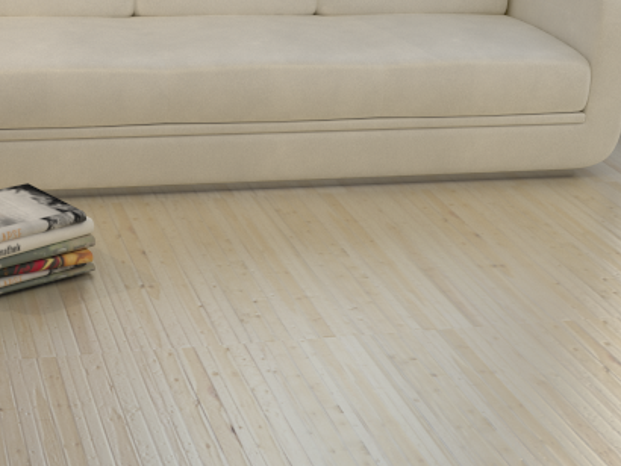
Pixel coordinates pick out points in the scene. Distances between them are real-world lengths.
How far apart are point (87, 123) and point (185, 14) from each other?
69cm

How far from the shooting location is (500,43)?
4.00 m

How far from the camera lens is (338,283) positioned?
323 centimetres

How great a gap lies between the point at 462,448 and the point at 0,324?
3.44ft

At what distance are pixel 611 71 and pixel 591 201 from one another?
0.39m

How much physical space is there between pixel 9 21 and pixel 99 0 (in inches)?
11.5

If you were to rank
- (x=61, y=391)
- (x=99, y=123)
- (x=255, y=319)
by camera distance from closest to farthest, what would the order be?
1. (x=61, y=391)
2. (x=255, y=319)
3. (x=99, y=123)

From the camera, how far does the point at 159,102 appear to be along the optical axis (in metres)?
3.61

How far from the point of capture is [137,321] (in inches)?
116

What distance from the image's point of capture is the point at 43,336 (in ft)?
9.35

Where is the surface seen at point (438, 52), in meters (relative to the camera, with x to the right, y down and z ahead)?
(0.36, -0.51, 3.87)

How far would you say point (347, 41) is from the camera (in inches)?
154

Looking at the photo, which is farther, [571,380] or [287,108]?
[287,108]

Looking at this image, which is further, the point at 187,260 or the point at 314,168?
the point at 314,168

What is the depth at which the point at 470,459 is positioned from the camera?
250cm

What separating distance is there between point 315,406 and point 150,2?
6.00 feet

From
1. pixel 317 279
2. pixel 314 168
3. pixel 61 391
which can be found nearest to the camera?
pixel 61 391

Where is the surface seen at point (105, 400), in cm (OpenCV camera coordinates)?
(-40, 33, 261)

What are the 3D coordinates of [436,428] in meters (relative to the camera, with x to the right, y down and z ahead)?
(0.24, 0.38, 2.60)

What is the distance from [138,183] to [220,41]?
18.5 inches

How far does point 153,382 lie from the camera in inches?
106

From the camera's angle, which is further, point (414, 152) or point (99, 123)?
point (414, 152)

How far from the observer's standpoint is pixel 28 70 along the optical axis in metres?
3.48
